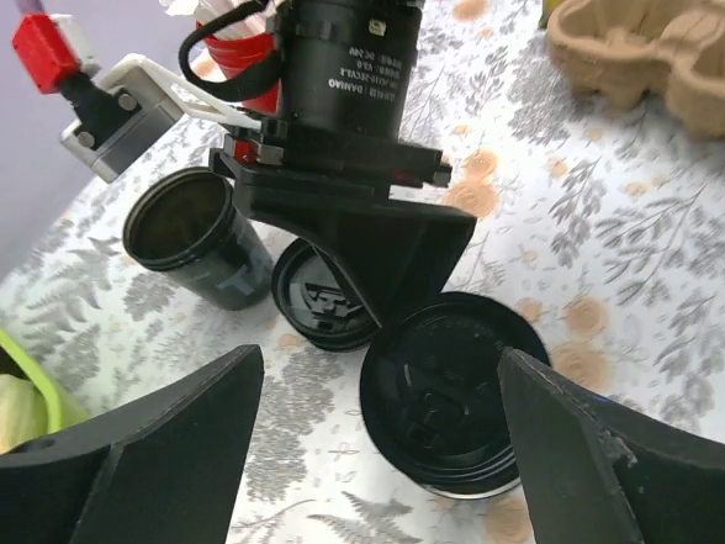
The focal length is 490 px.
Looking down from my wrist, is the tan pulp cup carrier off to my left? no
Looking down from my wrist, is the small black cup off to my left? yes
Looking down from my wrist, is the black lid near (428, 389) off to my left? no
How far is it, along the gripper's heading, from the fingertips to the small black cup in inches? about 6.1 inches
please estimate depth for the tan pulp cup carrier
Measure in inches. about 13.8 inches
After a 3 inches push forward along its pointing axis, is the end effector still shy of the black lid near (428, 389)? no
